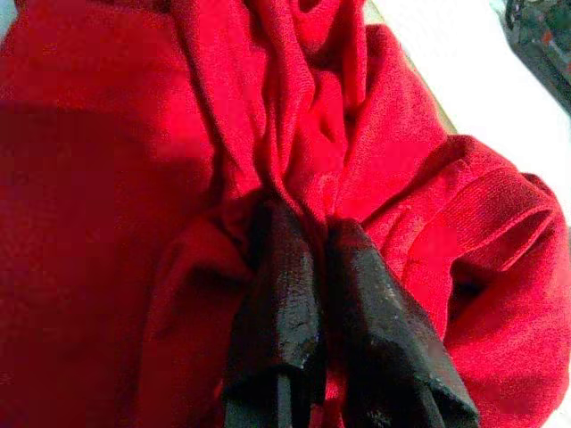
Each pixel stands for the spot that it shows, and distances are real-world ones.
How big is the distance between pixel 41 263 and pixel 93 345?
0.066 ft

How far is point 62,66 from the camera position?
0.289 ft

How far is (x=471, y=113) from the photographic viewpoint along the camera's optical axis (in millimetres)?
336

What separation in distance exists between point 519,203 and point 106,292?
0.108 meters

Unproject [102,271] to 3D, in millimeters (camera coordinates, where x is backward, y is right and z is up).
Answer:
(-78, -40, -13)

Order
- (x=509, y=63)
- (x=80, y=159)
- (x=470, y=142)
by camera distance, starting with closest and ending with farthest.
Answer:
(x=80, y=159) < (x=470, y=142) < (x=509, y=63)

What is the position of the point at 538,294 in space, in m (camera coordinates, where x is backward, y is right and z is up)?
(-0.099, 0.070, -0.024)

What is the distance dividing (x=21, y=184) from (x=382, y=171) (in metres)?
0.090

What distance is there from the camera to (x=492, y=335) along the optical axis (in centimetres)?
9.8

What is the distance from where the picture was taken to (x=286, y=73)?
0.092 m

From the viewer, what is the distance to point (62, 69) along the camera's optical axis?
88 millimetres

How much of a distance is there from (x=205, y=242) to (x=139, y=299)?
0.74 inches

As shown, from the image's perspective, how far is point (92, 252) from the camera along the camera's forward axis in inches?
3.10

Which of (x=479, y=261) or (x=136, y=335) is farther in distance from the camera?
(x=479, y=261)

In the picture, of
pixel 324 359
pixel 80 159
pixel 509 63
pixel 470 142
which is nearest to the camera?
pixel 324 359

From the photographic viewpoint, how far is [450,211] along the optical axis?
10.4cm

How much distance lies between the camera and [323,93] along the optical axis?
0.100 meters

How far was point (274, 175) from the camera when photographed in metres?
0.089

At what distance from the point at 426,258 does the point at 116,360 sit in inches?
3.28

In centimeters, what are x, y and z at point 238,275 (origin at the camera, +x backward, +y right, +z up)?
(-8.2, -1.1, -1.5)

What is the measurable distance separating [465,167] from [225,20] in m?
0.078

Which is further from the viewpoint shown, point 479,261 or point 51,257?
point 479,261

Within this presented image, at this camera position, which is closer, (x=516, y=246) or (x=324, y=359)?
(x=324, y=359)
